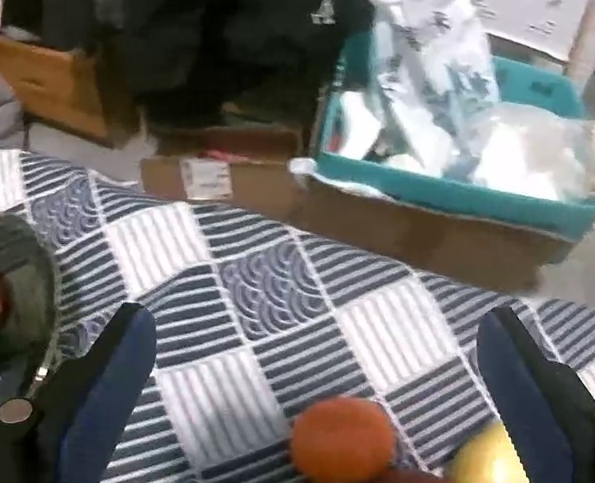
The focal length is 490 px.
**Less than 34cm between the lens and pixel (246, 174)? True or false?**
false

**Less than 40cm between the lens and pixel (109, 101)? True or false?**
false

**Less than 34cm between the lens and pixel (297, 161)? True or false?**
false

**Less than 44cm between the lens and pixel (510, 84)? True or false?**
false

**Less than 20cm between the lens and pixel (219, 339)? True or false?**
false

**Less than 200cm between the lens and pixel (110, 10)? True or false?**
true

